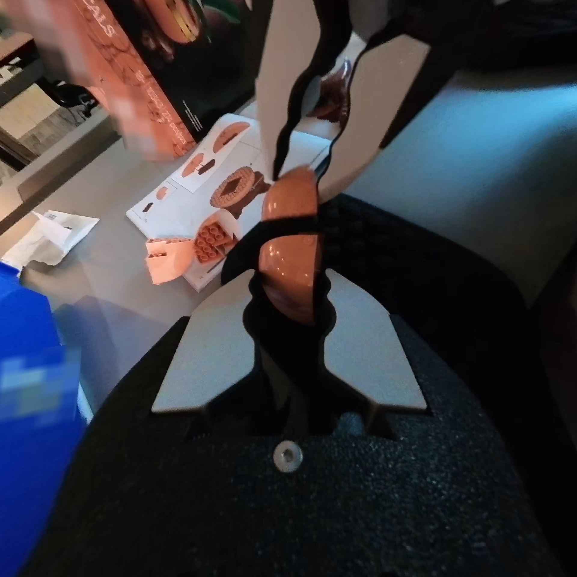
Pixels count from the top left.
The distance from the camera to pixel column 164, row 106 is 278 mm.
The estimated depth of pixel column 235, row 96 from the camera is 324 mm.
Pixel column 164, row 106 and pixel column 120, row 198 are 126 mm apart.
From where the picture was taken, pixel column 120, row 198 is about 316 mm away.
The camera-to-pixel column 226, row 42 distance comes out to 284 mm.
